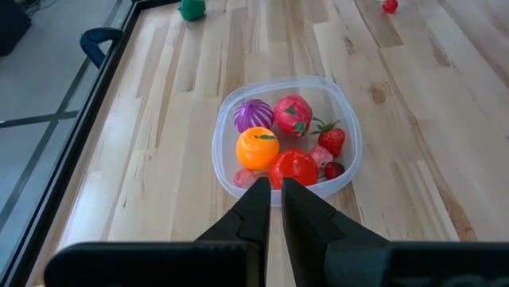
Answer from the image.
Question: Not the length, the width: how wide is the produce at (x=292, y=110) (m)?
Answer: The width of the produce at (x=292, y=110) is 0.046 metres.

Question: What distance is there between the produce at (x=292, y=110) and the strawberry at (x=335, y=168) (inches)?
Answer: distance from the produce at (x=292, y=110) to the strawberry at (x=335, y=168) is roughly 3.2 inches

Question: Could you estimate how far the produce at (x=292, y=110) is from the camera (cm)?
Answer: The produce at (x=292, y=110) sits 30.1 centimetres from the camera.

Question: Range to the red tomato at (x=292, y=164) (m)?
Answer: In camera coordinates, the red tomato at (x=292, y=164) has a depth of 0.276 metres.

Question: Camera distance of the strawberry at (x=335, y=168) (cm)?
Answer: From where the picture was taken, the strawberry at (x=335, y=168) is about 29.1 centimetres away.

